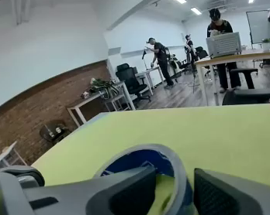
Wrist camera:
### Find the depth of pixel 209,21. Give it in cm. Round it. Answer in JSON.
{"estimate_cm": 415}

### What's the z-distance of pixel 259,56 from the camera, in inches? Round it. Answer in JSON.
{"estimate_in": 28}

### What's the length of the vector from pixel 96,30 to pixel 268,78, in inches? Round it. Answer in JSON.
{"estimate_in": 170}

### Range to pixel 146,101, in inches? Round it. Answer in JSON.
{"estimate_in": 122}

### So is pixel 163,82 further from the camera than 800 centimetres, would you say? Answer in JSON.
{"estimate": false}

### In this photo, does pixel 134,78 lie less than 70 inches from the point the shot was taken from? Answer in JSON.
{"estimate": false}

